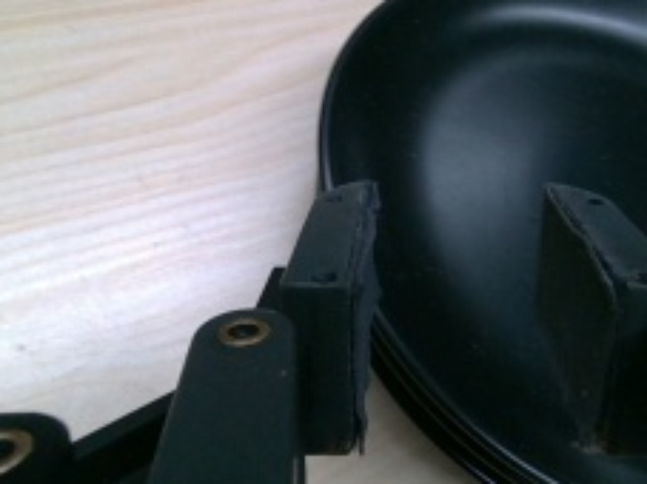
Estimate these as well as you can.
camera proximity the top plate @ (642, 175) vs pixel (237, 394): Pixel (237, 394)
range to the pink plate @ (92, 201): No pink plate visible
